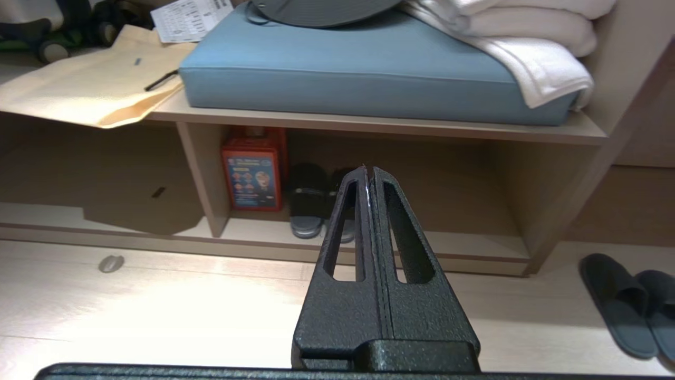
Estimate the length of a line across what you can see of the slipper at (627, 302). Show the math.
Real size: about 11.4 cm
Edges: (602, 316), (647, 292)
Apparent size = sqrt((647 - 602)^2 + (316 - 292)^2) = 51 px
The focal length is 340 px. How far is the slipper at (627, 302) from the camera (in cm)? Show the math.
Distance from the camera = focal length * real size / apparent size = 340 * 11.4 / 51 = 76.0 cm
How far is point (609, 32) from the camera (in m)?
0.631
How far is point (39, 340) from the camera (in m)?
0.738
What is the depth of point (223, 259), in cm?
90.6
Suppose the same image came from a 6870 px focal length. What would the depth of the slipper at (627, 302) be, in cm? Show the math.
Distance from the camera = focal length * real size / apparent size = 6870 * 11.4 / 51 = 1535.6 cm
